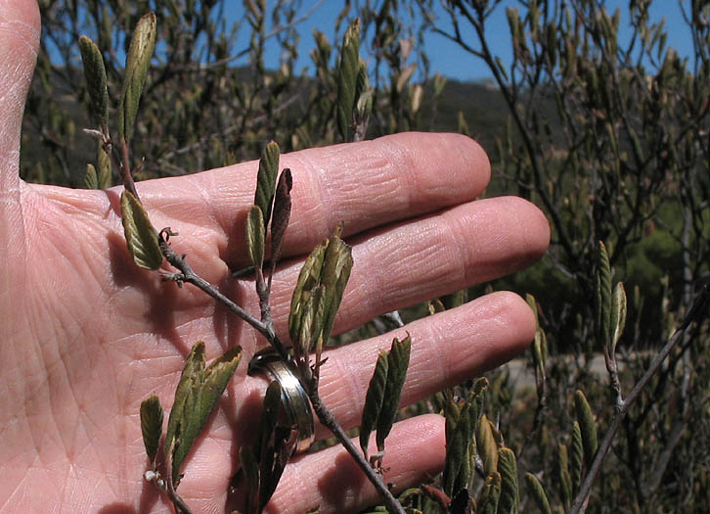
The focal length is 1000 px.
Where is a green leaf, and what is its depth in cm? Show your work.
Pixel: (196, 401)
Edges: (174, 486), (232, 348)
Span in pixels = sqrt((232 - 174)^2 + (486 - 348)^2) = 150 px
Real span: about 3.1 cm
Distance = focal length * real span / span in pixels = 1000 * 3.1 / 150 = 20.7 cm
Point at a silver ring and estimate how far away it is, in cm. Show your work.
Pixel: (288, 397)
Edges: (264, 352), (312, 443)
Span in pixels = sqrt((312 - 264)^2 + (443 - 352)^2) = 103 px
Real span: about 2.6 cm
Distance = focal length * real span / span in pixels = 1000 * 2.6 / 103 = 25.2 cm
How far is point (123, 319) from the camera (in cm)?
24.9
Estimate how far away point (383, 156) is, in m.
0.27
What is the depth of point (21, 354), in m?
0.24
